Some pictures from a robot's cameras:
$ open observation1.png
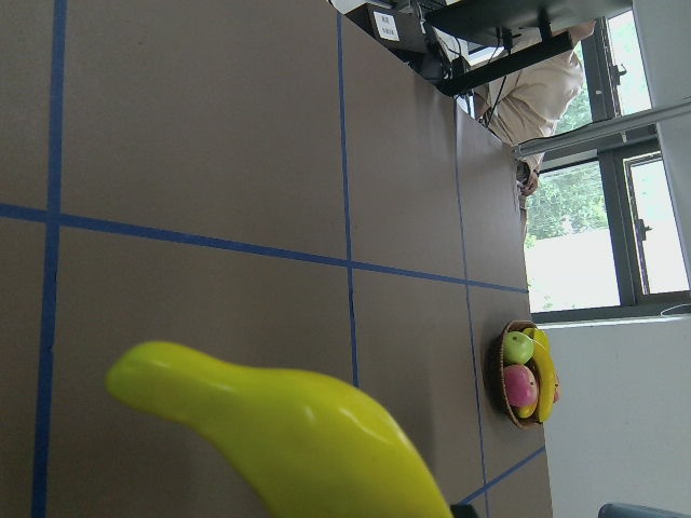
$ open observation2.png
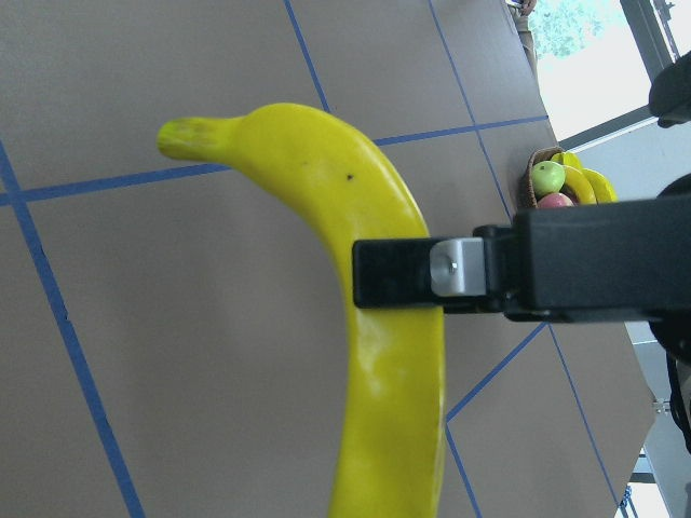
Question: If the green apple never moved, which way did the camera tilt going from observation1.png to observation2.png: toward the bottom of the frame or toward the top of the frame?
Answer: toward the bottom of the frame

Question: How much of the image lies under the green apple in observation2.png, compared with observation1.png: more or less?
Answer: more

